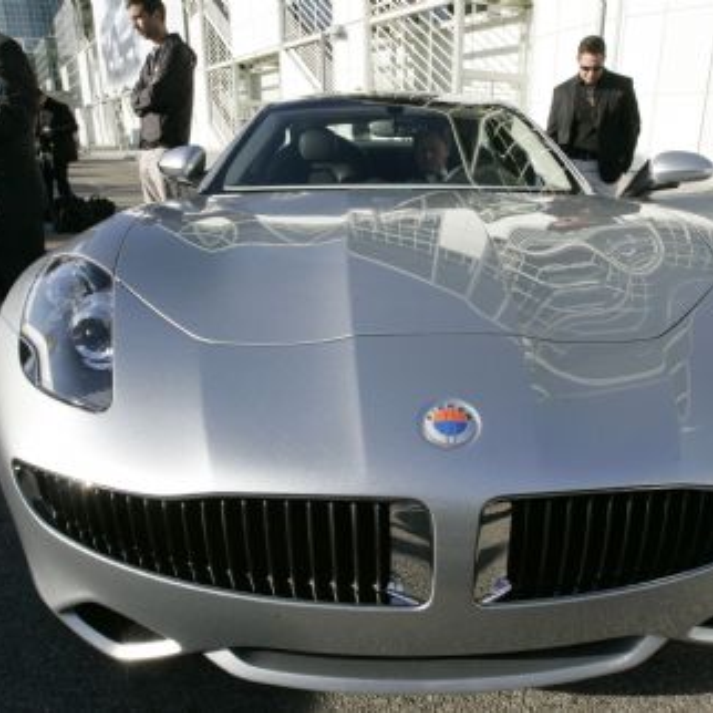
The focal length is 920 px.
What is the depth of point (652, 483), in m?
1.757
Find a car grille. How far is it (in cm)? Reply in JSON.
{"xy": [249, 539], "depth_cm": 175.7}
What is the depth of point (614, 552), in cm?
179.9
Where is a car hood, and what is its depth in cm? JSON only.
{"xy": [417, 266], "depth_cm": 224.6}
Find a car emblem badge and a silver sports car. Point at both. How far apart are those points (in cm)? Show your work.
Car emblem badge: pixel (450, 424), depth ≈ 177.7 cm
Silver sports car: pixel (410, 408), depth ≈ 180.6 cm
Difference in the image plane ≈ 8.2 cm
Depth difference = 180.6 - 177.7 = 2.9 cm
Distance = √(difference in the image plane² + depth difference²) = √(8.2² + 2.9²) = 8.7 cm
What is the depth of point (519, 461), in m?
1.738
